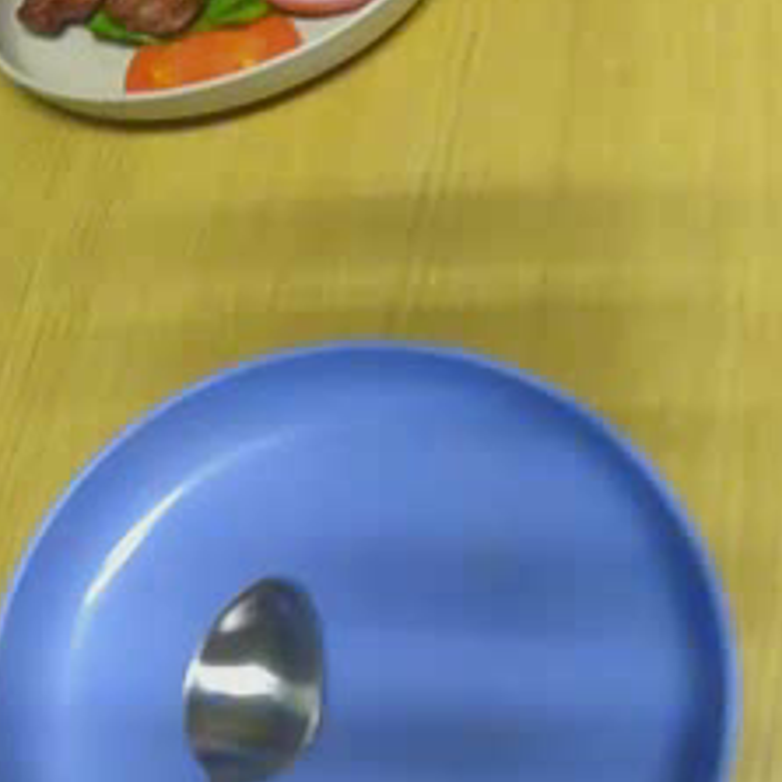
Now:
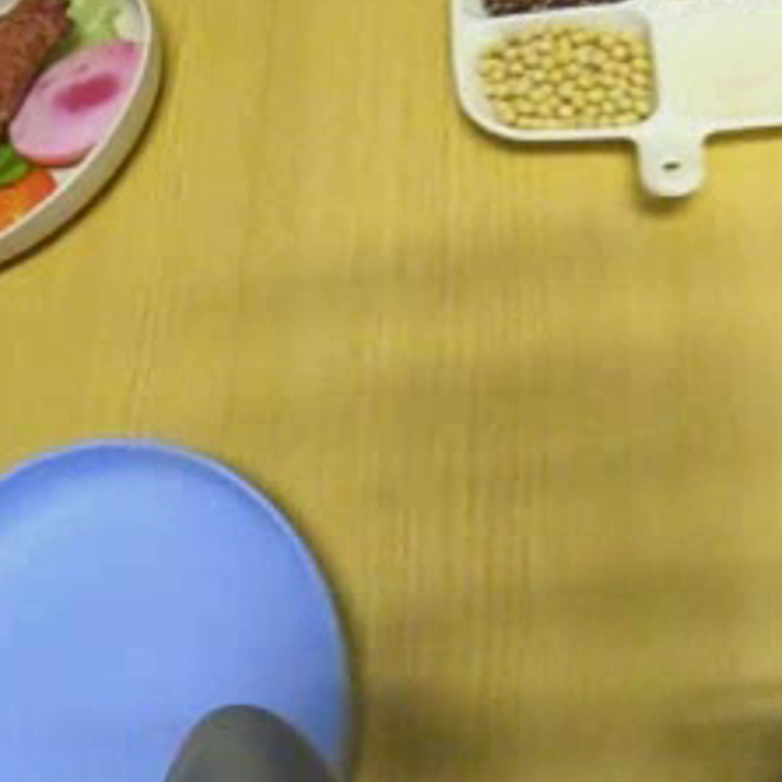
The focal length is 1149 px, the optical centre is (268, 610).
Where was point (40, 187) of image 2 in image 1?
[280, 35]
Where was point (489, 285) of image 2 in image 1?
out of view
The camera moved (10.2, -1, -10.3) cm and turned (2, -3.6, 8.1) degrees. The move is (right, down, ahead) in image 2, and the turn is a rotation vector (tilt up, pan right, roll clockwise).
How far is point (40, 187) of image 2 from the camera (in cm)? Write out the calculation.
Same point in image 1: (280, 35)
Lens distortion: too large to triangulate
Depth by eye ≈ 49.0 cm
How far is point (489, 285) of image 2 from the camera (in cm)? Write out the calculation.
Same point in image 1: out of view, so can't triangulate
Depth by eye ≈ 38.5 cm
